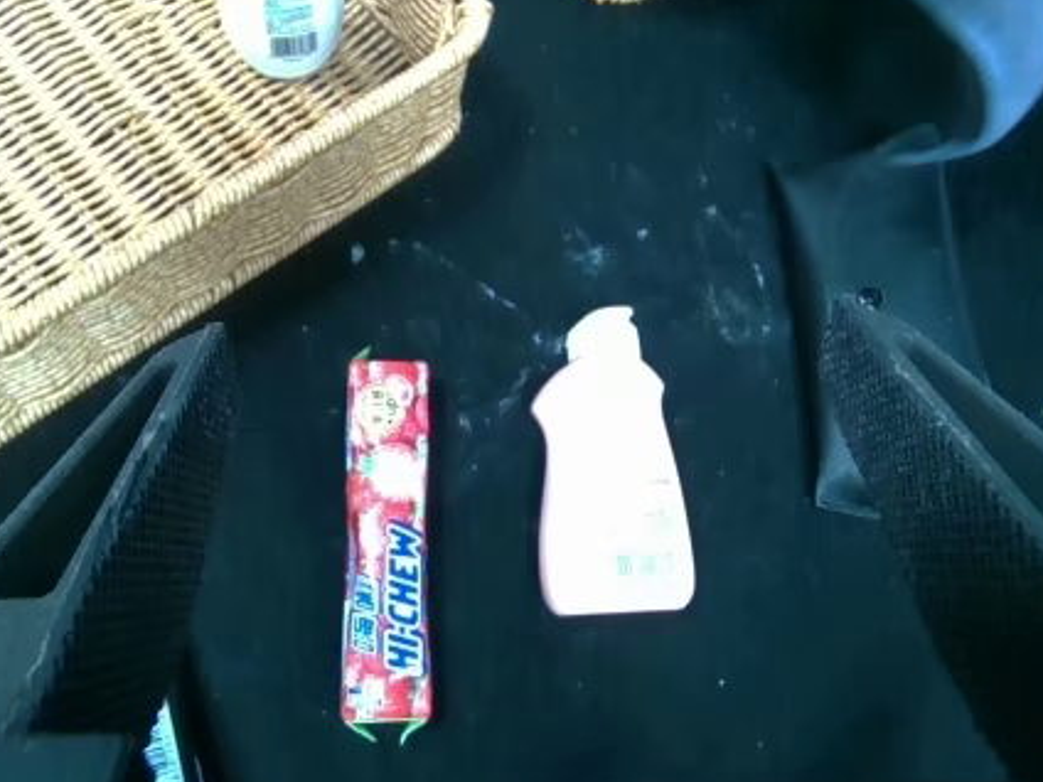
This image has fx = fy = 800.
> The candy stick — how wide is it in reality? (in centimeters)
2.7 cm.
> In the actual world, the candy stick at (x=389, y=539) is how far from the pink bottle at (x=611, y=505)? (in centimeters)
7.9 cm.
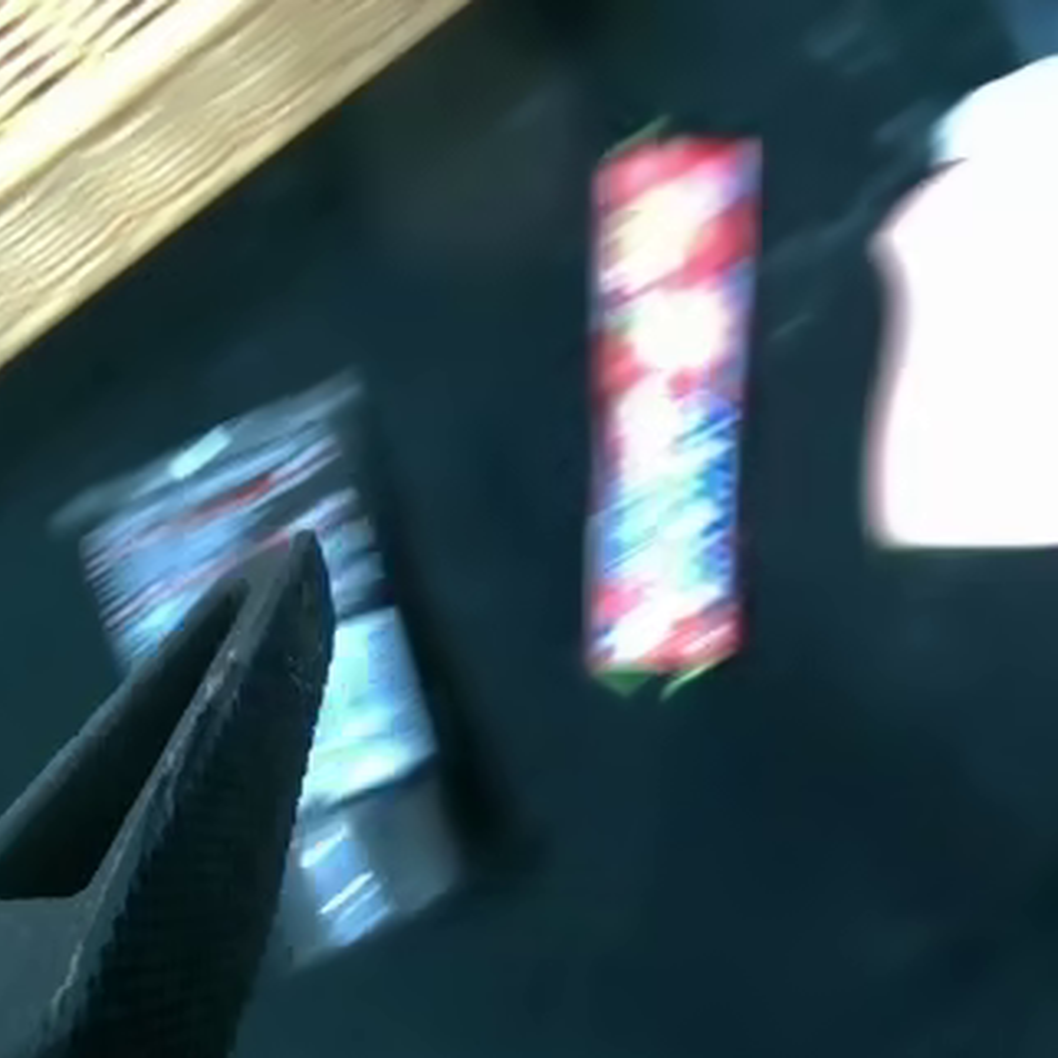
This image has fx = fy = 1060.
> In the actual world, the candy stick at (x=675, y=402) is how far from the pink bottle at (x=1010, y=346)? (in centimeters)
8.2 cm.
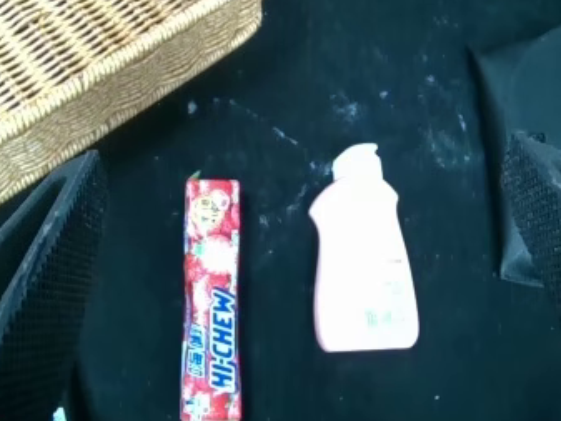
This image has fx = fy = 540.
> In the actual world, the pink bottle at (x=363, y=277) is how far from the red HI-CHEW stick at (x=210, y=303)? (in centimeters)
8.1 cm.
